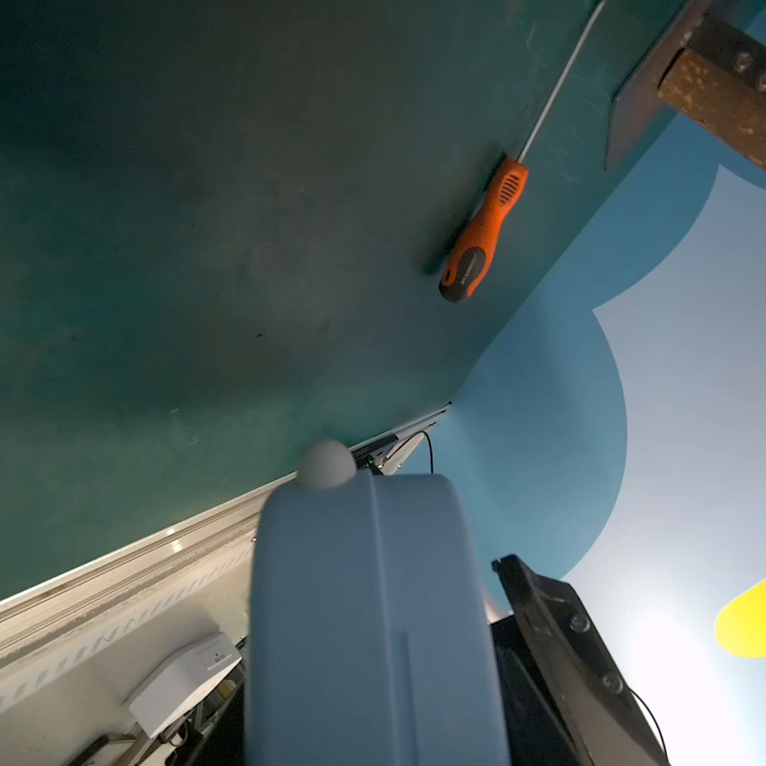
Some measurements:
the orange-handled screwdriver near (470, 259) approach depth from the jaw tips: 211 mm.
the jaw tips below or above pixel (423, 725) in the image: Above.
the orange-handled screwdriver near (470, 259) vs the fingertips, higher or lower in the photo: Higher.
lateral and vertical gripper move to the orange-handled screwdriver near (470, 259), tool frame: 45 mm to the right / 48 mm up.
